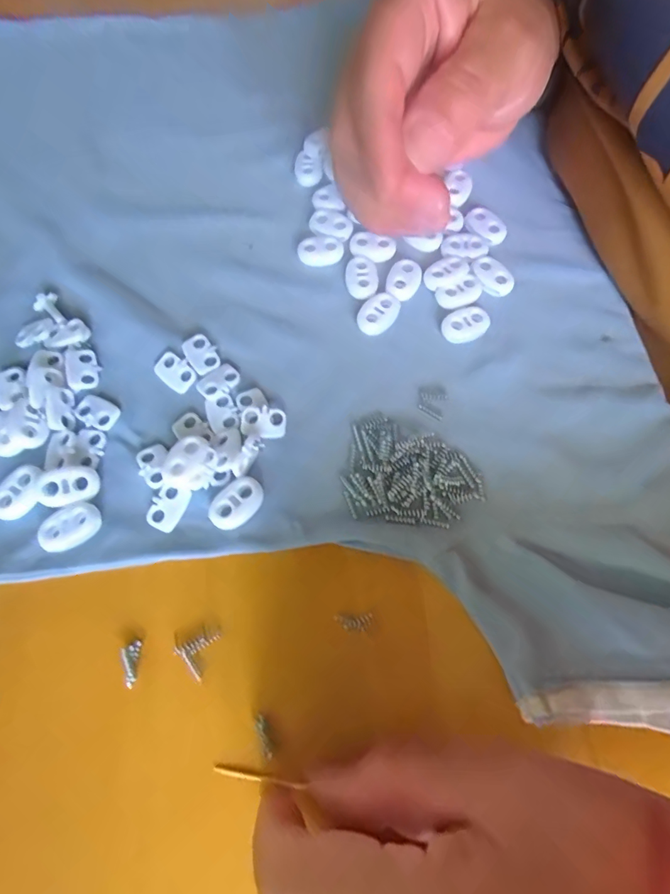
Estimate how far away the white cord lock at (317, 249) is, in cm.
21.7
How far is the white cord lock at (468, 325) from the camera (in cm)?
20.2
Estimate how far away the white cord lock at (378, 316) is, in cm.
20.4
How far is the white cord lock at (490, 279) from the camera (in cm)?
21.0
